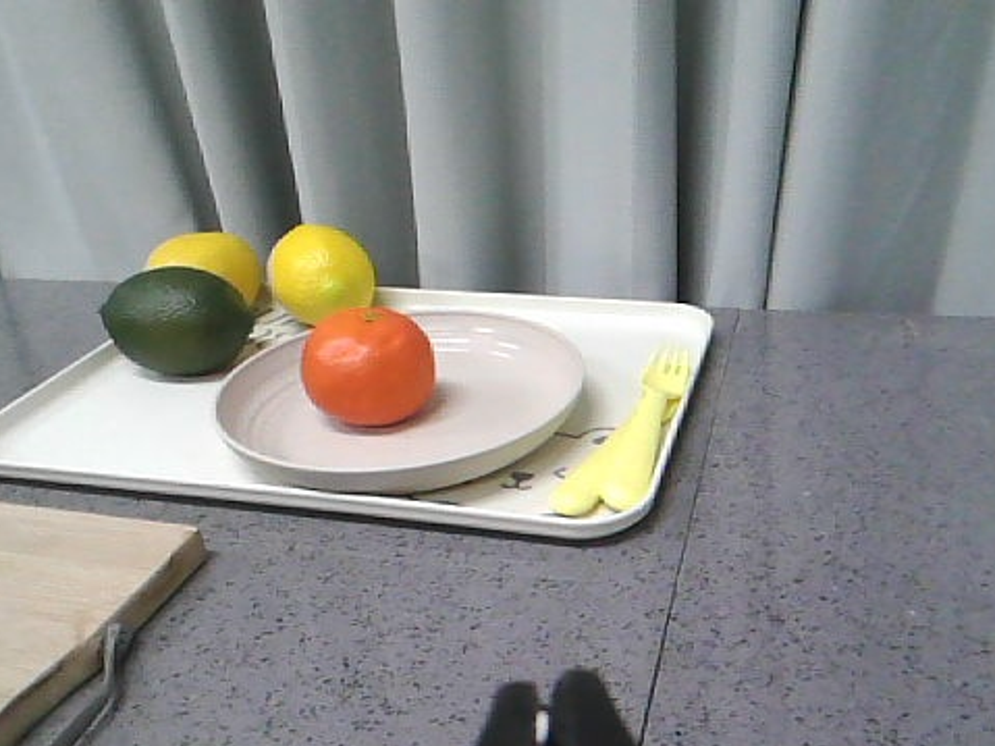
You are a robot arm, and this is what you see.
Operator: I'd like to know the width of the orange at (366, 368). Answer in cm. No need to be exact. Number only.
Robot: 7
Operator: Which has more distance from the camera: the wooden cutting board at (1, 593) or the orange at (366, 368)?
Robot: orange
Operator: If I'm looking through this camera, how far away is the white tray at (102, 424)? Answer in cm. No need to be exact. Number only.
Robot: 58
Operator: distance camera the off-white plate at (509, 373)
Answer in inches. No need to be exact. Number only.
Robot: 24
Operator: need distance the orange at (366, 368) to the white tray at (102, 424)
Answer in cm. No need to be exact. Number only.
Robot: 17
